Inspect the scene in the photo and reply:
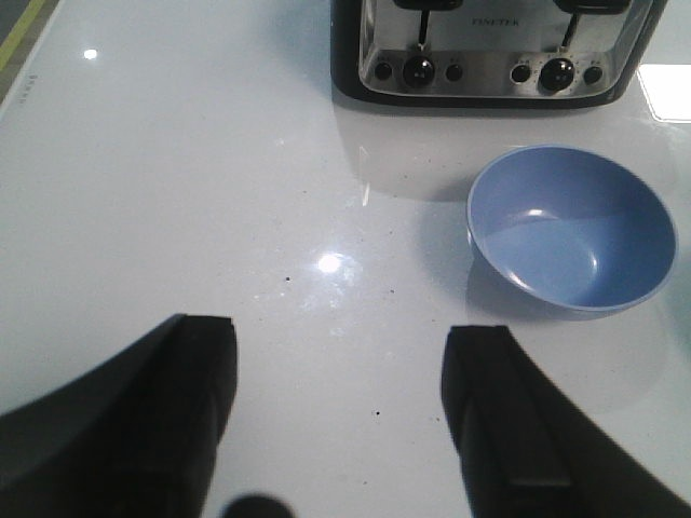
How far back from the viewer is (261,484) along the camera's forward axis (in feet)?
1.041

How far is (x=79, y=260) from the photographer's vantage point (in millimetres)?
407

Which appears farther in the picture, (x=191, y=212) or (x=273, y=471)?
(x=191, y=212)

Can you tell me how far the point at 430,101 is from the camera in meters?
0.473

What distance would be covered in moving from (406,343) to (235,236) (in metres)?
0.157

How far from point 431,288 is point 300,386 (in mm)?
118

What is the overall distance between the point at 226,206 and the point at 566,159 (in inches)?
10.50

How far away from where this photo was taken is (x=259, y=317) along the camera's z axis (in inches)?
14.86

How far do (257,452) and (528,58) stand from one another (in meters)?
0.366

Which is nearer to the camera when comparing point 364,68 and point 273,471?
point 273,471

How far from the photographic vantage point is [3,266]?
0.404 meters

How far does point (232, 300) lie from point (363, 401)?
0.391 ft

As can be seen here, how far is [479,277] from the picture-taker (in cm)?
39.5

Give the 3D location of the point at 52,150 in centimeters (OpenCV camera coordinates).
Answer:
(-26.0, -7.5, 47.1)

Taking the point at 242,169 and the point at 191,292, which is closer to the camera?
the point at 191,292

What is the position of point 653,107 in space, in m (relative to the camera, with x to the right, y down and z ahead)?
(0.284, -0.118, 0.494)

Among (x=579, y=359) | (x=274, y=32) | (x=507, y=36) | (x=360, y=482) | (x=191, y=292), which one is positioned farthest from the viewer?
(x=274, y=32)

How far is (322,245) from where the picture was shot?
0.412 metres

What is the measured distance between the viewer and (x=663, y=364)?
0.356m

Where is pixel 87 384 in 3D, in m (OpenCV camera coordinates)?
(-0.040, 0.023, 0.083)

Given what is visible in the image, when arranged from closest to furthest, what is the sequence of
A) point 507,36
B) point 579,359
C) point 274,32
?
point 579,359 → point 507,36 → point 274,32

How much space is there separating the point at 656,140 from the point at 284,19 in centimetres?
38.7

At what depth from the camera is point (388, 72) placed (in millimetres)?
455
